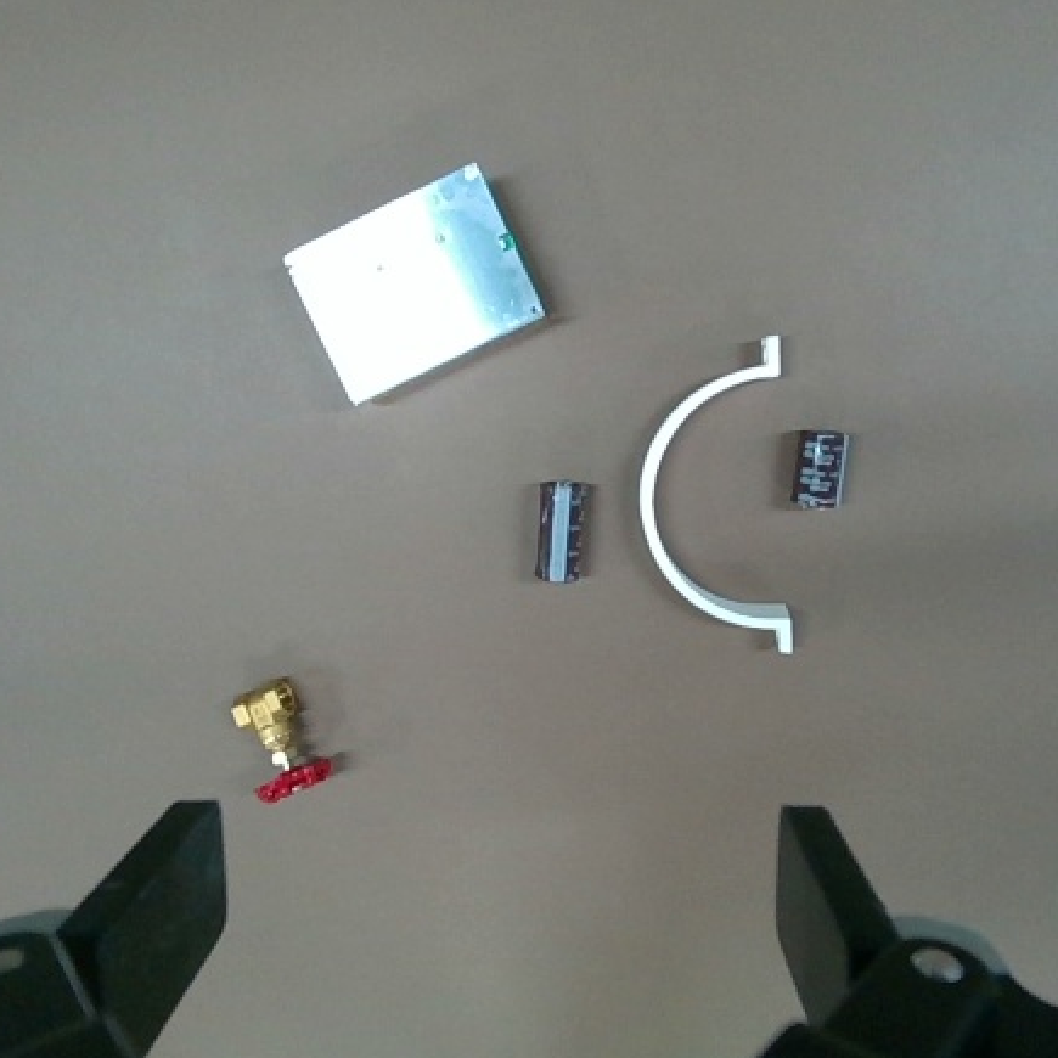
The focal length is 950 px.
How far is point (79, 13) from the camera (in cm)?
58.8
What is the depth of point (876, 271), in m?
0.589
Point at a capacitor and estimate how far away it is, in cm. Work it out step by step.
Position in the image: (563, 531)
Edge pixels: (561, 583), (565, 480)
Size in the image = √((565 - 561)² + (583 - 480)²) = 103 px
Physical size ≈ 6.4 cm
Depth = focal length · physical size / size in the image = 950 · 6.4 / 103 = 59.0 cm
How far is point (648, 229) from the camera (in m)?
0.592
